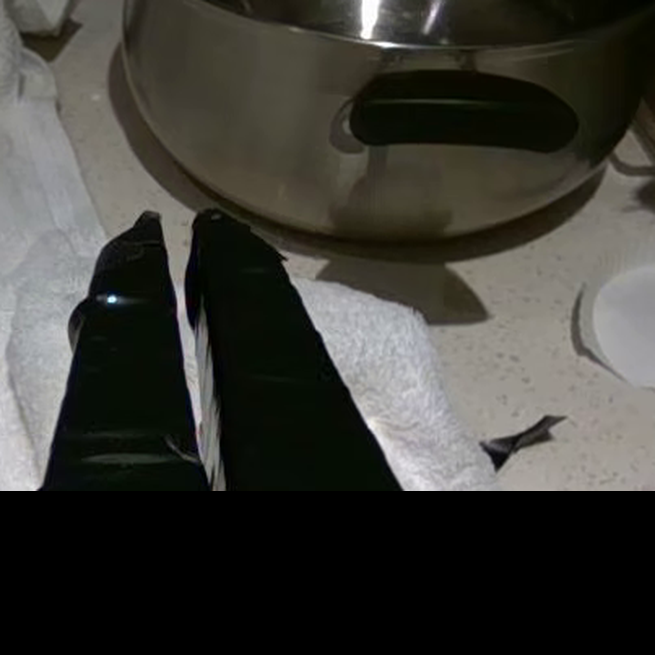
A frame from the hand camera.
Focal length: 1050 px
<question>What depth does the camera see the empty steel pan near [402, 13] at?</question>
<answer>54.1 cm</answer>
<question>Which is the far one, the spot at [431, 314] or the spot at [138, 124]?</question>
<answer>The spot at [138, 124]</answer>
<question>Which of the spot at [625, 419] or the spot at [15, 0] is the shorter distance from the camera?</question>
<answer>The spot at [625, 419]</answer>
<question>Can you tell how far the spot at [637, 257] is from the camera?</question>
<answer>44.5 cm</answer>
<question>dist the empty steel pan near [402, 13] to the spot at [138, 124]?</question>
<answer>14.1 cm</answer>
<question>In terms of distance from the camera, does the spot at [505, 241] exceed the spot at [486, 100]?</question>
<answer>Yes</answer>
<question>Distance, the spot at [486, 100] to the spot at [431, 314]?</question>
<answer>10.9 cm</answer>
